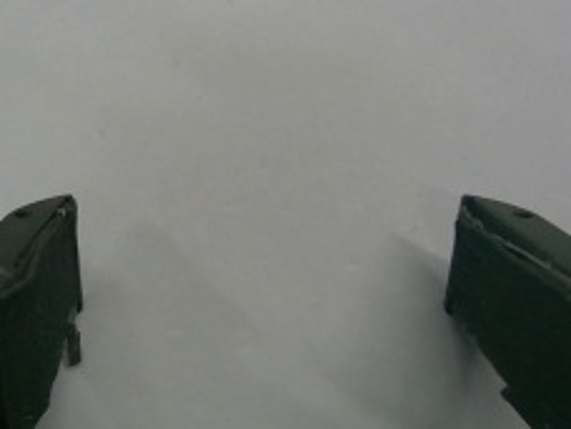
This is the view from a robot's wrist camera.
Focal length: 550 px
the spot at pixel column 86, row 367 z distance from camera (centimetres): 10.3
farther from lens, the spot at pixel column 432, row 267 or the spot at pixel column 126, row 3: spot at pixel column 126, row 3
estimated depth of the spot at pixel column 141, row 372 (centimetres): 10.2
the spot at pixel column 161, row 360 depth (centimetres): 10.4
